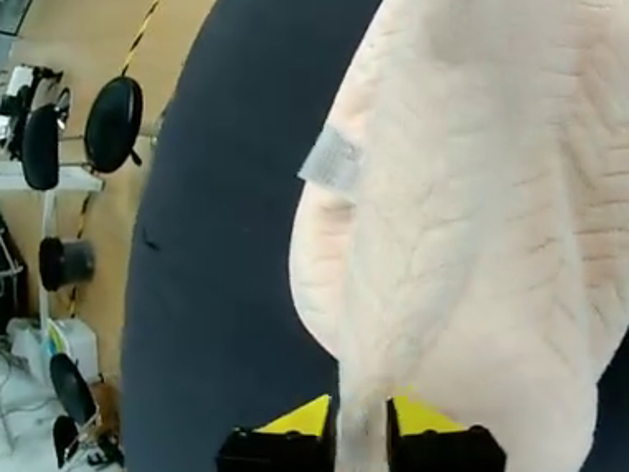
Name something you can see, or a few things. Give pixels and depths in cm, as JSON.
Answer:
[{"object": "small grey tag", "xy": [331, 159], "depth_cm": 18.6}]

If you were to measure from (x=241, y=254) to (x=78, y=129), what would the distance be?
6.440ft

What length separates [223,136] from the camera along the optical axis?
0.772 feet

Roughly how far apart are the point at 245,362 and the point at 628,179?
263 mm

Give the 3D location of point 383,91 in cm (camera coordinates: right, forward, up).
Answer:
(3.4, 16.8, 7.5)

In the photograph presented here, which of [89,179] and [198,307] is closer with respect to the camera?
[198,307]

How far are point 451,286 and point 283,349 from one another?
131 millimetres

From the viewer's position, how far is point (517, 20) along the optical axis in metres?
0.12

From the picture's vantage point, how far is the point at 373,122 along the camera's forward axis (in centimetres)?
17.1

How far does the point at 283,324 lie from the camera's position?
0.22 m

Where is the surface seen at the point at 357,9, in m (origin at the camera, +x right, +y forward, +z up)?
(0.023, 0.192, 0.148)

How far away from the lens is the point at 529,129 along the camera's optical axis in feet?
0.41

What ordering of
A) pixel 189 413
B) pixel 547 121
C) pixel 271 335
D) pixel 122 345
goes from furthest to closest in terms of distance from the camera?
pixel 122 345
pixel 189 413
pixel 271 335
pixel 547 121

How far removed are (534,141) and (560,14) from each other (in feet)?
0.26

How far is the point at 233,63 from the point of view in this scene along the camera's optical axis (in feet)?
0.76

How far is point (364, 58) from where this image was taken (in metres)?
0.18

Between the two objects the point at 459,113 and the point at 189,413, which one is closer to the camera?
the point at 459,113

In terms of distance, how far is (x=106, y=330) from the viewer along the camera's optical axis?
58.70 inches
